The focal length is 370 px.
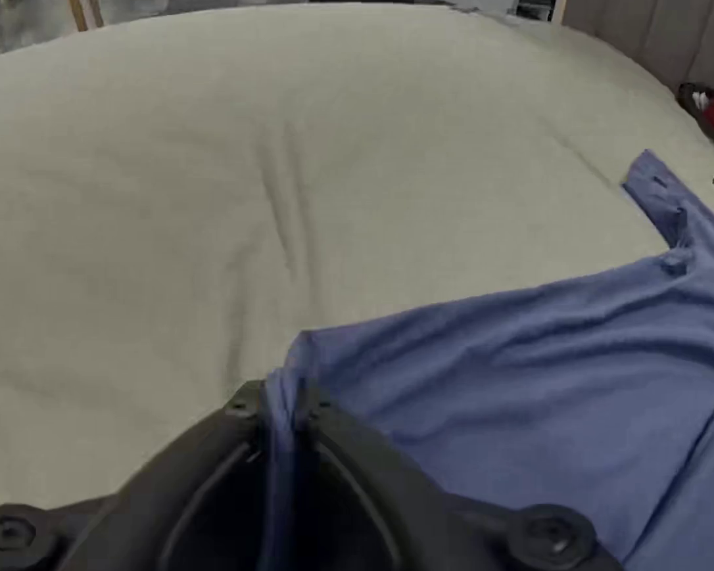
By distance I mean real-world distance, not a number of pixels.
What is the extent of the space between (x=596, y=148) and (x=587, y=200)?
140 mm

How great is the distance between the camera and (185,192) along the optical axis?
255 millimetres

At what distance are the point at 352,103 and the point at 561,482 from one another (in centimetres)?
37.4

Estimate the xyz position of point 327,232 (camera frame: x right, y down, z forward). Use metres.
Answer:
(-0.020, -0.036, 0.253)

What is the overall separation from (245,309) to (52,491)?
5.82 inches

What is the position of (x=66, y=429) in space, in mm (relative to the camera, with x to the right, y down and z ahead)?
(-142, 83, 145)

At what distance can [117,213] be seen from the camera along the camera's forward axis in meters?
0.232

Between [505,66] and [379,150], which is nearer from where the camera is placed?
[379,150]

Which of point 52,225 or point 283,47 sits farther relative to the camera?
point 283,47

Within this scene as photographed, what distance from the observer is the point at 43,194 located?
0.754 ft

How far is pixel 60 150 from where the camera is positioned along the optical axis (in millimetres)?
265

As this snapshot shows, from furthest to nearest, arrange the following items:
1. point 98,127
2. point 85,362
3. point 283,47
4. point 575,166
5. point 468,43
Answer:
point 468,43 → point 283,47 → point 575,166 → point 98,127 → point 85,362

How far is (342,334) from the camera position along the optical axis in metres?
0.171

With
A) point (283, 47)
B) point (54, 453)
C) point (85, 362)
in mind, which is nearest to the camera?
point (54, 453)

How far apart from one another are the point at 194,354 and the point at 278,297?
0.193 feet

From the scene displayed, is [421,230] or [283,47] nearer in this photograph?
[421,230]

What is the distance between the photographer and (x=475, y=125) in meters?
0.378

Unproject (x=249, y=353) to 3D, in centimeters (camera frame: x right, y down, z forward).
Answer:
(-5.6, 3.7, 19.3)

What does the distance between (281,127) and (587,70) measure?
713 millimetres

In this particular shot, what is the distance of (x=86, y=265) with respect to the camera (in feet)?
0.663

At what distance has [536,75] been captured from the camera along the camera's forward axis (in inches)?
20.91

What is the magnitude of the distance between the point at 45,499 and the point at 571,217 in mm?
421

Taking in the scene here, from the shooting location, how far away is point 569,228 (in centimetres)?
29.7
